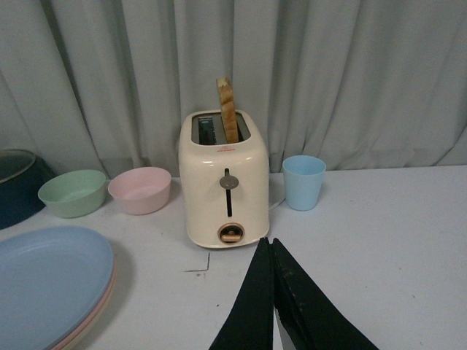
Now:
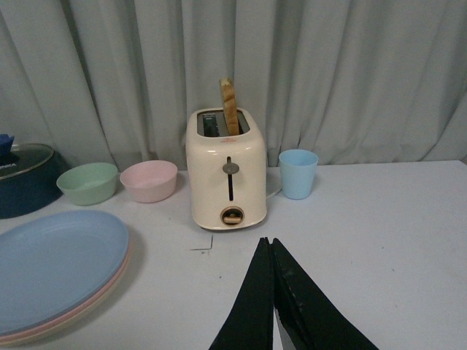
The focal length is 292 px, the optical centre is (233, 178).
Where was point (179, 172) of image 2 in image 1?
[173, 179]
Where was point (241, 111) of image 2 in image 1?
[240, 114]
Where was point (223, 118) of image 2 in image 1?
[221, 122]
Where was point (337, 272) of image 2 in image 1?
[350, 299]
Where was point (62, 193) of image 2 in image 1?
[44, 205]
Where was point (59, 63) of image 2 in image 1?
[38, 61]
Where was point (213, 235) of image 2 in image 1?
[210, 254]
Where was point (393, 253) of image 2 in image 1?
[413, 275]
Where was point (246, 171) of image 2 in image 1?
[247, 184]
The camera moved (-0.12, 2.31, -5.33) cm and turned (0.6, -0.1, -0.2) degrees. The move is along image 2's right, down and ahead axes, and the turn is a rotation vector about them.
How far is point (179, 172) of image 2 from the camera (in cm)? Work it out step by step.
In image 1: (173, 179)
Lens distortion: small
Corrected for the turn = (173, 179) rotated by (-0.6, 0.1, 0.2) degrees = (174, 182)
Disparity in y = 182 - 172 = 10 px
Pixels from centre = 182 - 178 = 4 px
Depth = (focal length * move down - pixels from centre * move ahead) / disparity = (292 * 2.31 - 4 * (-5.33)) / 10 = (674.52 - (-21.32)) / 10 = 695.84 / 10 = 69.6 cm
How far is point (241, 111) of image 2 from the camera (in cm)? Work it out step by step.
In image 1: (240, 114)
Lens distortion: small
Corrected for the turn = (240, 114) rotated by (-0.6, 0.1, 0.2) degrees = (241, 117)
Disparity in y = 117 - 111 = 6 px, too small to triangulate
Estimated depth ~ 58.2 cm
